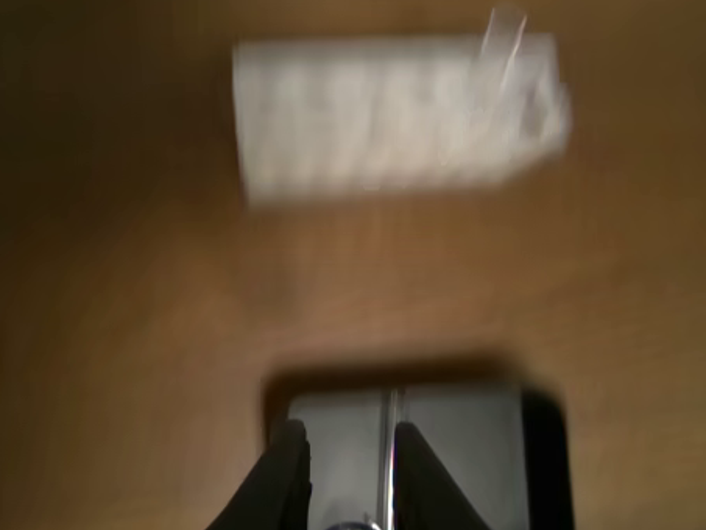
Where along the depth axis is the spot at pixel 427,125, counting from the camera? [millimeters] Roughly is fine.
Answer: 277 mm.
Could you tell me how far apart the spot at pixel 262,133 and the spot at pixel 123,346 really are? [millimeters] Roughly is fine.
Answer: 169 mm.
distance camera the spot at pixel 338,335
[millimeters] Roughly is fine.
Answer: 343 mm.
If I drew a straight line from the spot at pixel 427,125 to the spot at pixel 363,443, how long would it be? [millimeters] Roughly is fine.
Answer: 206 mm.
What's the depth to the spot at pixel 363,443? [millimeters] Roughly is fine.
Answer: 334 mm.
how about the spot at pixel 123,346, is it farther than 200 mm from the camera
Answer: Yes.
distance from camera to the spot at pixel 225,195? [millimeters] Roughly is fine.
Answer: 343 mm.
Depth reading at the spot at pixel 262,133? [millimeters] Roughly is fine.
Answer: 261 mm.
